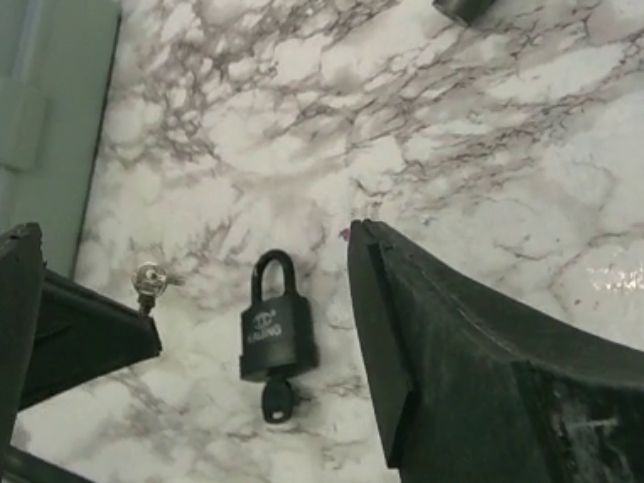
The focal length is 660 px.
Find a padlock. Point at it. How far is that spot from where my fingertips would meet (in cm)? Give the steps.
Where the fingertips would meet: pixel (198, 238), depth ≈ 14.9 cm
Padlock: pixel (277, 325), depth ≈ 43.7 cm
Ahead = object depth - fingertip depth = 43.7 - 14.9 = 28.8 cm
Right of the fingertips ≈ 4.1 cm
Down from the fingertips ≈ 9.5 cm
Total distance = sqrt(ahead^2 + right^2 + down^2) = sqrt(28.8^2 + 4.1^2 + 9.5^2) = 30.6 cm
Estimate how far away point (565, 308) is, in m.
0.33
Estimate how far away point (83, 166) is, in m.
0.73
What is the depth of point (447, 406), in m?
0.09
